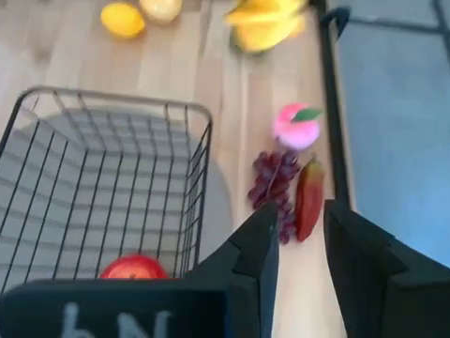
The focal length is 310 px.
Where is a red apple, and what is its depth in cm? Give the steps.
Pixel: (137, 267)
Edge pixels: (107, 266), (160, 266)
Apparent size = 160 - 107 = 53 px
True size ≈ 6.0 cm
Distance from the camera = focal length · true size / apparent size = 310 · 6.0 / 53 = 35.1 cm
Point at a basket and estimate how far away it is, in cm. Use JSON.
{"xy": [91, 198], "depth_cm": 43.8}
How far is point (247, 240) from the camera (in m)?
0.074
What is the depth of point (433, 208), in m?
1.471
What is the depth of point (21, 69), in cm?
48.5
